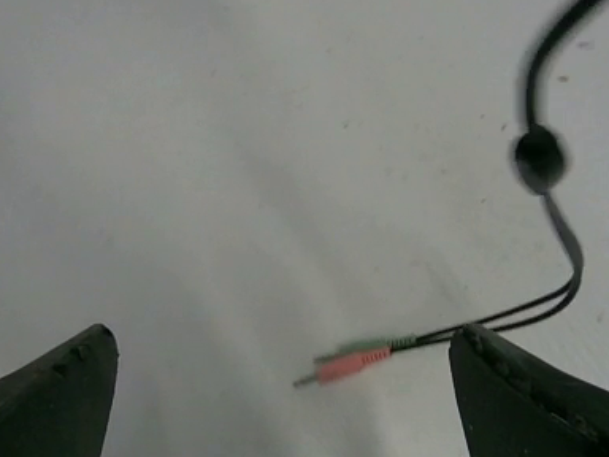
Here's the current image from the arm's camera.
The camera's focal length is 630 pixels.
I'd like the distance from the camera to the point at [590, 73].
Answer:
Depth: 13.5 in.
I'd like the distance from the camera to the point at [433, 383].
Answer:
Depth: 11.0 in.
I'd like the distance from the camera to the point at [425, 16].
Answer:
Depth: 13.9 in.
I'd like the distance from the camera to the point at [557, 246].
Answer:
Depth: 12.0 in.
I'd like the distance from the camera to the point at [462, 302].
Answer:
Depth: 11.5 in.
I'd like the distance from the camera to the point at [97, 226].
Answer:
Depth: 11.8 in.
